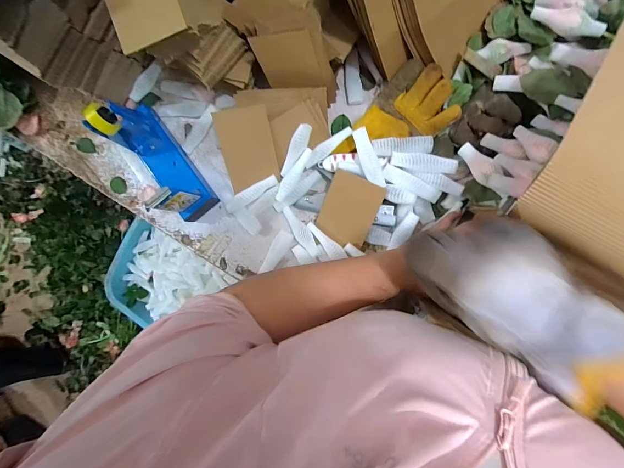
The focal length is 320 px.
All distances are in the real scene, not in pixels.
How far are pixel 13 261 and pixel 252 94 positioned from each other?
98.73 inches

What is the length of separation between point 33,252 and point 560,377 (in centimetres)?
245.6

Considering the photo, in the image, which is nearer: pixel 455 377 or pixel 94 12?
pixel 455 377

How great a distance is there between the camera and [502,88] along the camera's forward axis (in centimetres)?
42.4

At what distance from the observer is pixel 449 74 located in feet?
1.487

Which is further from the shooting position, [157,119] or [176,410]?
[157,119]

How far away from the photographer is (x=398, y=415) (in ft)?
0.576

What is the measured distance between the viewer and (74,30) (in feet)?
1.403

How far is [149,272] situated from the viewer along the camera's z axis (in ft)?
3.879

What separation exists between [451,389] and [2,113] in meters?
0.813

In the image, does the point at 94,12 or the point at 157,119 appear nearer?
the point at 94,12

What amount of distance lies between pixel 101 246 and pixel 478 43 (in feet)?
5.225

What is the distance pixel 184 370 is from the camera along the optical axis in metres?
0.202

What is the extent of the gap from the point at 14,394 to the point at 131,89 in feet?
6.728

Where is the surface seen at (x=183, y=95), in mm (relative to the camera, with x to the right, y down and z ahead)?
(-219, -240, 542)

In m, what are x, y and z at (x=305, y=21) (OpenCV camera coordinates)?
(-0.006, -0.257, 0.369)

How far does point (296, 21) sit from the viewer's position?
369mm

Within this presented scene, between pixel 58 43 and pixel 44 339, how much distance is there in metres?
2.061

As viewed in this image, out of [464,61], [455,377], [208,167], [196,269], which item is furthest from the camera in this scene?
[196,269]

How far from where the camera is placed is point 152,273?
117.1 centimetres

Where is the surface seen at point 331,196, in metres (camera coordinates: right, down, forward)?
(0.032, -0.059, 0.480)

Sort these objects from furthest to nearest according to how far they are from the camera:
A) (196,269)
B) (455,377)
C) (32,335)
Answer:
(32,335), (196,269), (455,377)

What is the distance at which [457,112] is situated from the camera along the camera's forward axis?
0.431 m
